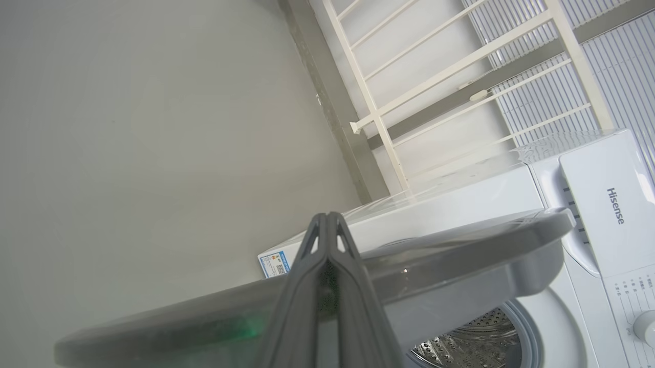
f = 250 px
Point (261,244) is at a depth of 0.74 m.
